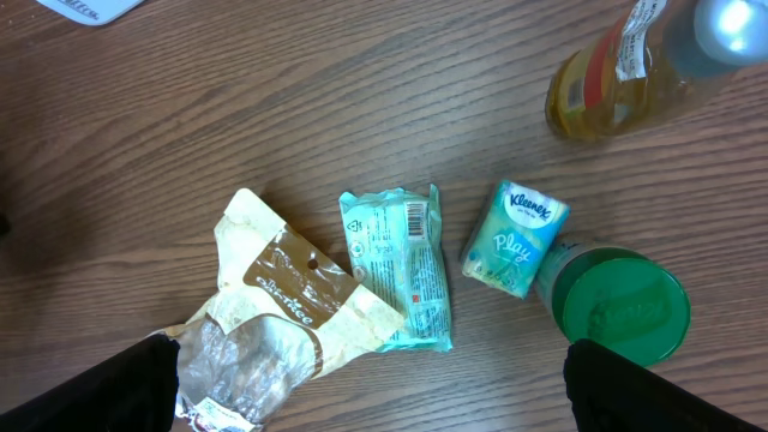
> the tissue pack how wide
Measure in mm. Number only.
50
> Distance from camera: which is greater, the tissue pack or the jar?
tissue pack
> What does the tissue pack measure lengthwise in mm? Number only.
74
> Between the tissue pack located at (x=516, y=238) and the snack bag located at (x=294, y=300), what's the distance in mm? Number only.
165
